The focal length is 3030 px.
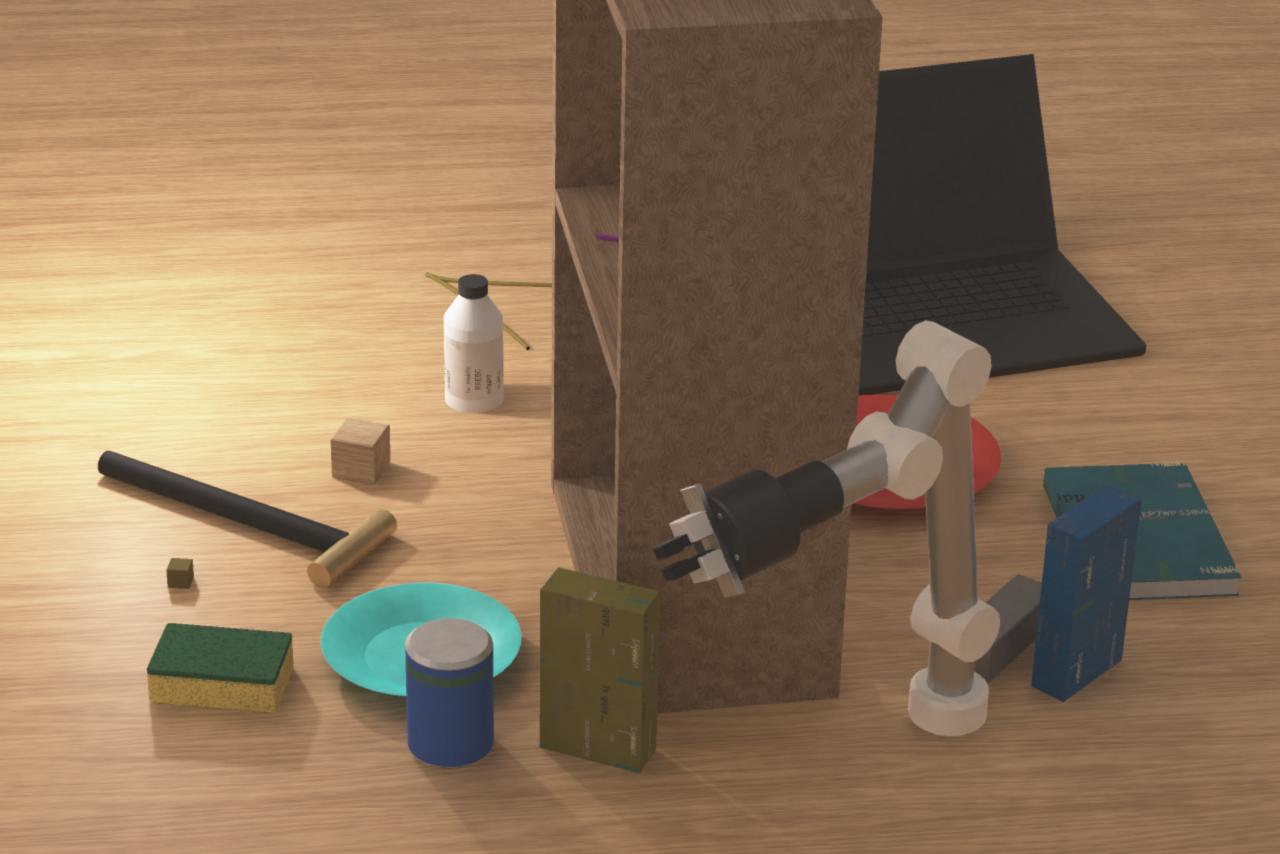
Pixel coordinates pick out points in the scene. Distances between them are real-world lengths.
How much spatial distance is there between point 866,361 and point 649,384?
2.409 feet

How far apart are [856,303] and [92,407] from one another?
0.96 m

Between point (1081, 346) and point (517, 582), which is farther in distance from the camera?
point (1081, 346)

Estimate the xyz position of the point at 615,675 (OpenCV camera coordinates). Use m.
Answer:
(-0.021, 0.208, 2.534)

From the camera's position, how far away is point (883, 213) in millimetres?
3354

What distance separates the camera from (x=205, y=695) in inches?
103.81

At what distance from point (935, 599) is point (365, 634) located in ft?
1.72

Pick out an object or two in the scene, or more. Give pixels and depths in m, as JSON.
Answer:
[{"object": "can", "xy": [449, 693], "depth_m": 2.531}, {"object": "block", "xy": [180, 573], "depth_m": 2.796}]

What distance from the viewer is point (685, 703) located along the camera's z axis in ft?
8.70

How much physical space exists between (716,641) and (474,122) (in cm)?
123.9

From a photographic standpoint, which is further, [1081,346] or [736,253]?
[1081,346]

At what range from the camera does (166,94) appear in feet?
12.30

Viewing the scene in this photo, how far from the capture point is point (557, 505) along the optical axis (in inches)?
115.74

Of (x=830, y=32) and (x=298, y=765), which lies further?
(x=298, y=765)

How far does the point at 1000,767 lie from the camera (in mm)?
2593

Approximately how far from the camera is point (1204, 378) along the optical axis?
318.3 cm

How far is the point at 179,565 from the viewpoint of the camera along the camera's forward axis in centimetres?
280.1

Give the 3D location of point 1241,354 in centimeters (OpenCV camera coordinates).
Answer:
(64.1, -7.7, 322.9)
